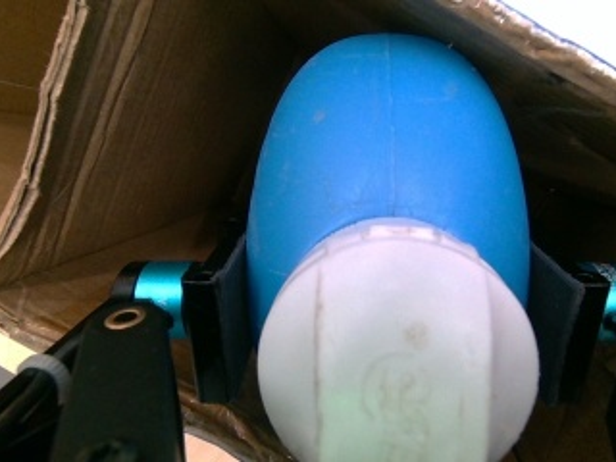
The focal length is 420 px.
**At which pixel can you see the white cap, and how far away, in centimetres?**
(399, 345), 5 centimetres

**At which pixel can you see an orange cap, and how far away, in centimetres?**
This image doesn't seem to have an orange cap in it.

